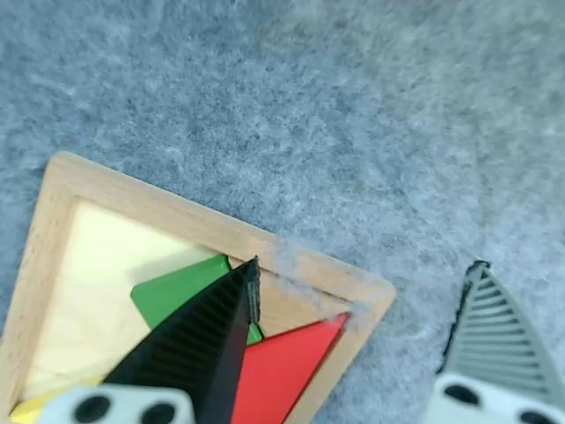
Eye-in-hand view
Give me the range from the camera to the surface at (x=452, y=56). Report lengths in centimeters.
12.1 centimetres
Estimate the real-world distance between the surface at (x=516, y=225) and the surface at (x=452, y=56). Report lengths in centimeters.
6.5 centimetres
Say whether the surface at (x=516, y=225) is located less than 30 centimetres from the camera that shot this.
yep
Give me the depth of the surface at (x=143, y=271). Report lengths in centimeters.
14.1 centimetres
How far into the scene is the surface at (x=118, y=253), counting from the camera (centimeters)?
13.8 centimetres
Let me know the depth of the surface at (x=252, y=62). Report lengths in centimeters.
11.9 centimetres
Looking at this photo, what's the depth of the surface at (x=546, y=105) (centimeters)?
12.7 centimetres
